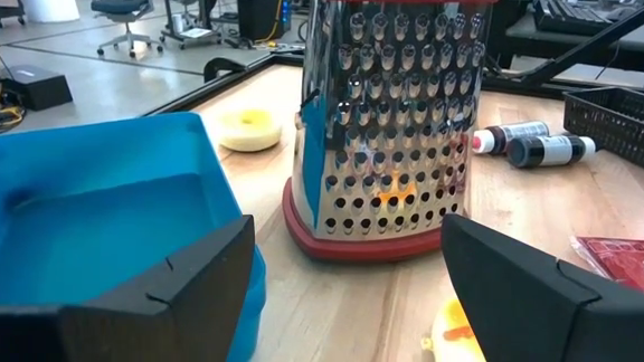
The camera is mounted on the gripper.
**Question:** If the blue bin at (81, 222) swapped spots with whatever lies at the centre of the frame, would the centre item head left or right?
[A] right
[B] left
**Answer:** B

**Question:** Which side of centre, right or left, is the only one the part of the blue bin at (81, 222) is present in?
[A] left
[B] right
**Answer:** A

